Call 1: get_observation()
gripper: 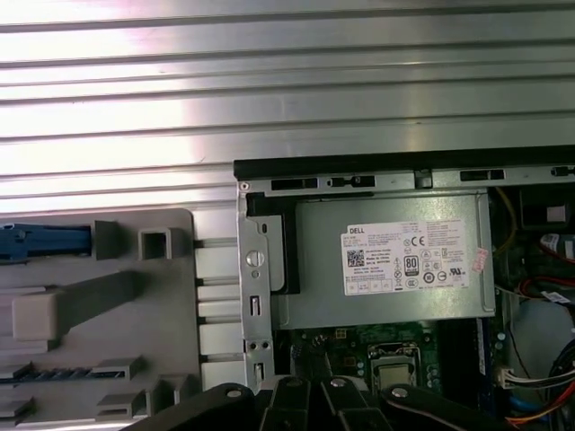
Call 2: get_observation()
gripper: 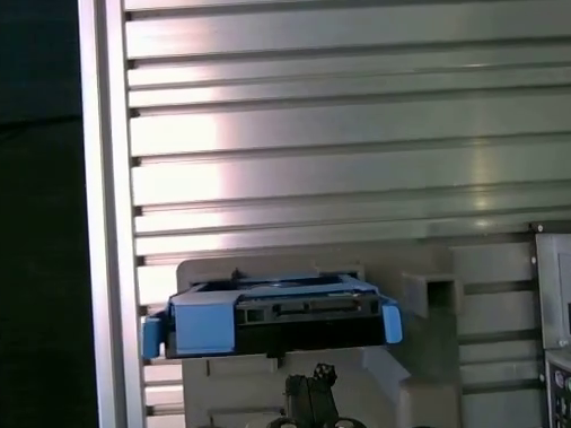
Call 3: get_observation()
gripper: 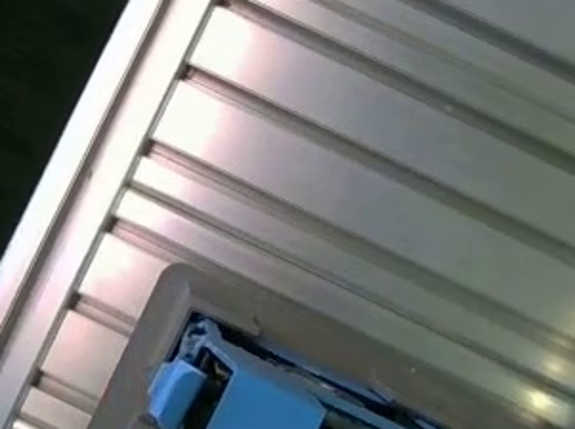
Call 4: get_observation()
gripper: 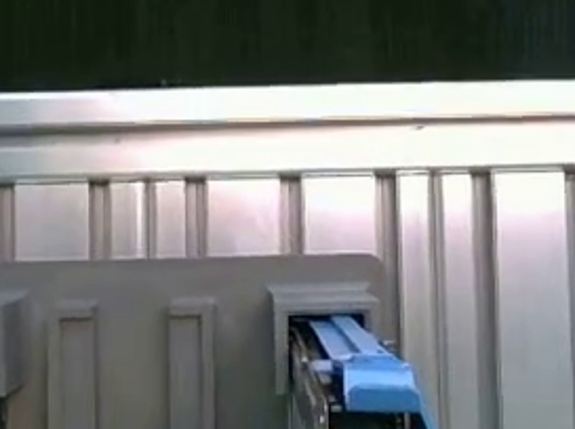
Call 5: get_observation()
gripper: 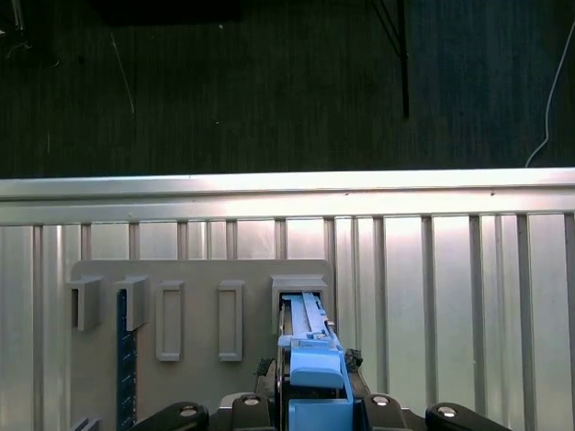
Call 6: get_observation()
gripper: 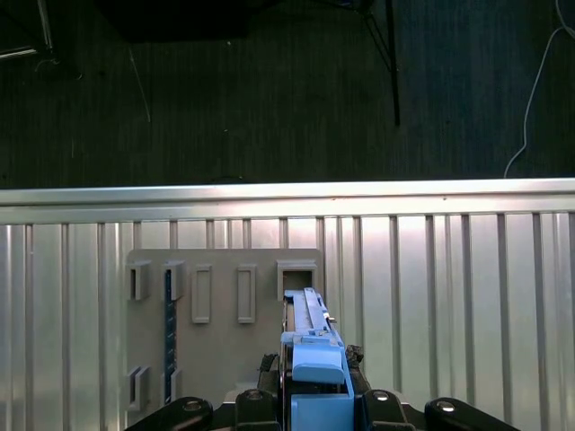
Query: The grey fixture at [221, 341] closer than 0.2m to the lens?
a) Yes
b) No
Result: b)
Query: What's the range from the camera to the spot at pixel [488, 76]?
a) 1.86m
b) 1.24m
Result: b)
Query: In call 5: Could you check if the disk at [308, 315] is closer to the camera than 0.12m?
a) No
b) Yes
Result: a)
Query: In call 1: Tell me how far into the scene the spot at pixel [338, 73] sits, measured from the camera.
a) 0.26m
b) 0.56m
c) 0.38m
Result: c)
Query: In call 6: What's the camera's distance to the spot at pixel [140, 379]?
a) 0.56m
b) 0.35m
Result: b)
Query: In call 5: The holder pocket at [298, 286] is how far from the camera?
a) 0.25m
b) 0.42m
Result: a)
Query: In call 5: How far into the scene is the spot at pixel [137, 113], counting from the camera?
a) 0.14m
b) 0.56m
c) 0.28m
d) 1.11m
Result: d)
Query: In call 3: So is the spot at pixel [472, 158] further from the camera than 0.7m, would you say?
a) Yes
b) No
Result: b)
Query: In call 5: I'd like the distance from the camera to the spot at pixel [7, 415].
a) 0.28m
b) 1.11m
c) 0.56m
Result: a)
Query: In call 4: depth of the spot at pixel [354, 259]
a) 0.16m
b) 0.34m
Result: b)
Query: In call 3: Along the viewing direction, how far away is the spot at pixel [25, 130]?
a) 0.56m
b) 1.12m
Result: b)
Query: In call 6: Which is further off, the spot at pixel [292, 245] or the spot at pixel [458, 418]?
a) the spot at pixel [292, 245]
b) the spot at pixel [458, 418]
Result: a)
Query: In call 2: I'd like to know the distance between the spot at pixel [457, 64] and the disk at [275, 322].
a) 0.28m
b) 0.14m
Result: a)
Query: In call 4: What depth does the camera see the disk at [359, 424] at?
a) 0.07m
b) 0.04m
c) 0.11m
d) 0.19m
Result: d)
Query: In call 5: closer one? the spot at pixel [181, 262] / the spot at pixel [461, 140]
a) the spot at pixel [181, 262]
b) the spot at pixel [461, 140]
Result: a)
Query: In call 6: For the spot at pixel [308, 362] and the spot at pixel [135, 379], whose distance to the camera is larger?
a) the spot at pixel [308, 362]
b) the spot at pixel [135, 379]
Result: b)
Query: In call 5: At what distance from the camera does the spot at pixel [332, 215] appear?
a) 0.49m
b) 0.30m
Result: b)
